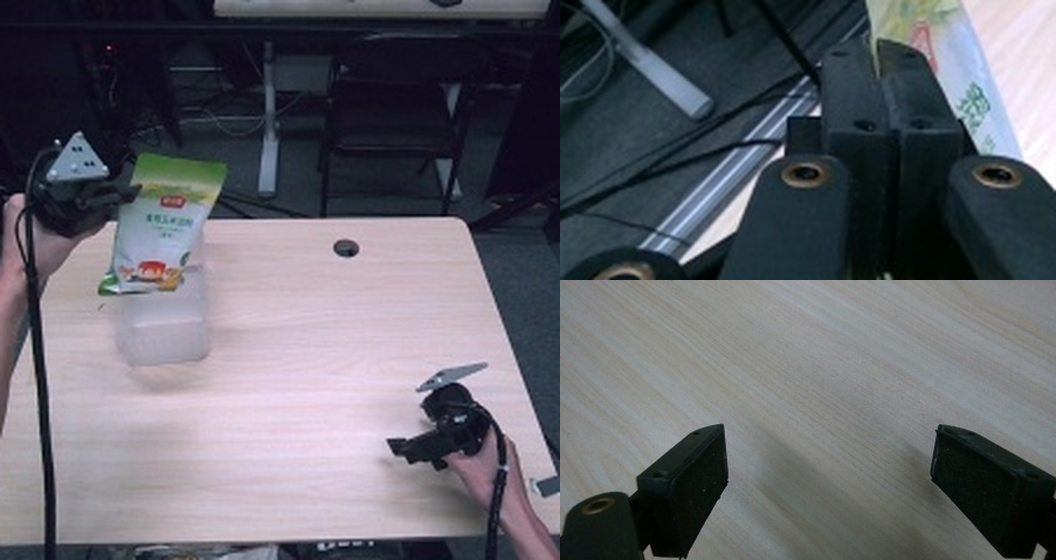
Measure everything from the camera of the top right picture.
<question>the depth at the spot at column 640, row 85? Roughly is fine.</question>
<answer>1.6 metres</answer>
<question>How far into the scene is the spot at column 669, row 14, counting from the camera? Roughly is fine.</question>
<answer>1.8 metres</answer>
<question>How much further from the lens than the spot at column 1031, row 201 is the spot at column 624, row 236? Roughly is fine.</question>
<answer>1.3 metres</answer>
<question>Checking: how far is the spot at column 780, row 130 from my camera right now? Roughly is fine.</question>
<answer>1.3 metres</answer>
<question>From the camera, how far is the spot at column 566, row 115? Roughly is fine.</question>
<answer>1.7 metres</answer>
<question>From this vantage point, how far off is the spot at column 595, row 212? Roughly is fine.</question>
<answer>1.4 metres</answer>
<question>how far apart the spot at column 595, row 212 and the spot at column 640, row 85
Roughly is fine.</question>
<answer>0.4 metres</answer>
